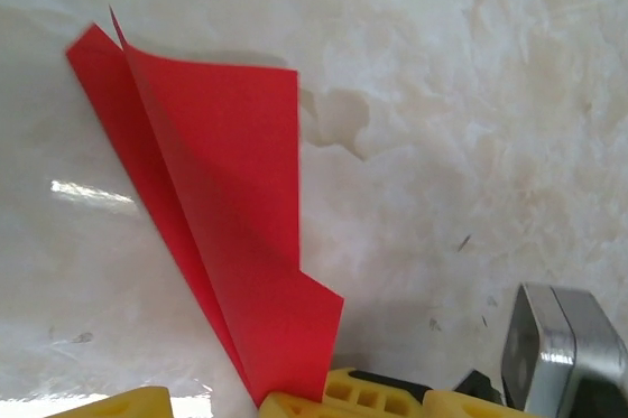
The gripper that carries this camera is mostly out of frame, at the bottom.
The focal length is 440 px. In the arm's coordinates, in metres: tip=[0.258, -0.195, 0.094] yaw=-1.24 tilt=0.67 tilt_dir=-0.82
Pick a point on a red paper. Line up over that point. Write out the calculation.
Red paper: at (203, 133)
Where the gripper would land: (164, 307)
Error right in the picture ≈ 0.017 m
Error up in the picture ≈ 0.062 m
Picture right, in the arm's axes = (cos(yaw), sin(yaw)) = (cos(-1.24), sin(-1.24)) = (0.325, -0.946)
Picture up, in the arm's axes = (-sin(yaw), cos(yaw)) = (0.946, 0.325)
Move = error right × picture right + error up × picture up = 0.017 × (0.325, -0.946) + 0.062 × (0.946, 0.325) = (0.064, 0.004) m
Goal = tip + move = (0.258, -0.195) + (0.064, 0.004) = (0.322, -0.191) m
Length of the move = √(0.064² + 0.004²) = 0.064 m
Lined up before the move (within 0.02 m)? 0.064 ≥ 0.02, so no
